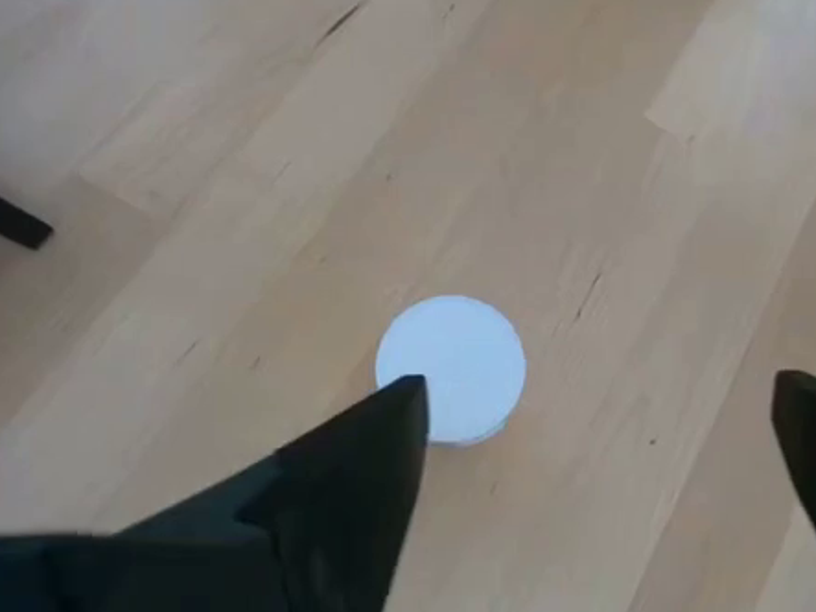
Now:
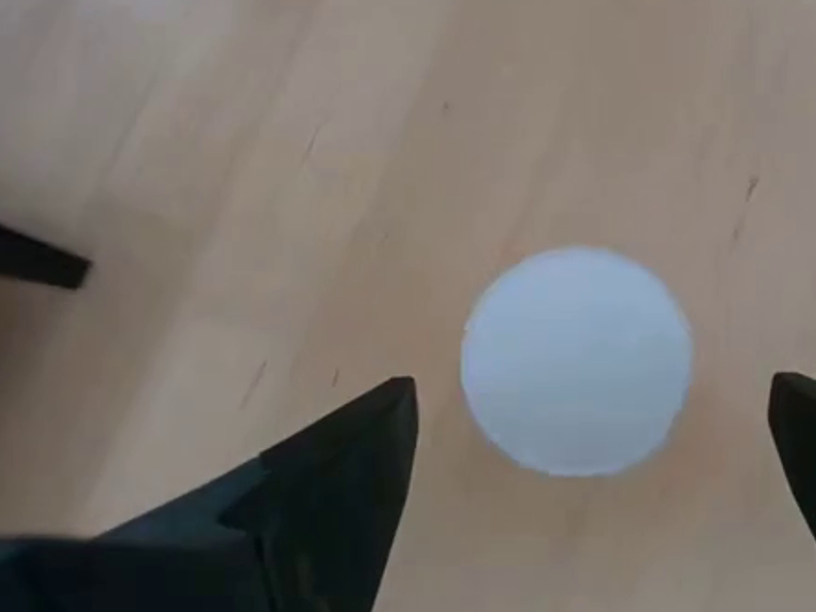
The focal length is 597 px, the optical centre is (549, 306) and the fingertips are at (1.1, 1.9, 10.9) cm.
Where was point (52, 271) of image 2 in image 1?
[17, 228]
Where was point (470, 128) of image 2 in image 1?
[406, 192]
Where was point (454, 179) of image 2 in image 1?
[385, 227]
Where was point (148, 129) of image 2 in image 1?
[133, 136]
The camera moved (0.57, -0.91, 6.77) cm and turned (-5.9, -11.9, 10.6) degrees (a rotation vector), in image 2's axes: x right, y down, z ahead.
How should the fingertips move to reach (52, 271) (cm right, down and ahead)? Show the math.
Same point in image 1: (17, 228)
Lens distortion: small
Without the rotation = (17, 228) rotated by (5.9, 11.9, -10.6) degrees = (193, 257)
Shift in x = 193 - 52 = 141 px
Pixels from centre = 193 - 549 = -356 px
Depth = (focal length × move right - pixels from centre × move ahead) / shift = (597 × 0.57 - (-356) × 6.77) / 141 = (340.29 - (-2410.12)) / 141 = 2750.41 / 141 = 19.5 cm
Right of the camera ≈ -16.5 cm
Down from the camera ≈ -1.2 cm
From the fingertips = (right, down, depth) - fingertips = (-16.5, -1.2, 19.5) - (1.1, 1.9, 10.9) = (-17.6, -3.1, 8.6) cm
Would closing now pinch that exact spot? no
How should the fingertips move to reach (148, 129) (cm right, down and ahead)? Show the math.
Same point in image 1: (133, 136)
Lens distortion: small
Without the rotation = (133, 136) rotated by (5.9, 11.9, -10.6) degrees = (261, 154)
Shift in x = 261 - 148 = 113 px
Pixels from centre = 261 - 549 = -288 px
Depth = (focal length × move right - pixels from centre × move ahead) / shift = (597 × 0.57 - (-288) × 6.77) / 113 = (340.29 - (-1949.76)) / 113 = 2290.05 / 113 = 20.3 cm
Right of the camera ≈ -13.9 cm
Down from the camera ≈ -6.1 cm
From the fingertips = (right, down, depth) - fingertips = (-13.9, -6.1, 20.3) - (1.1, 1.9, 10.9) = (-15.0, -8.0, 9.4) cm
Would closing now pinch that exact spot? no
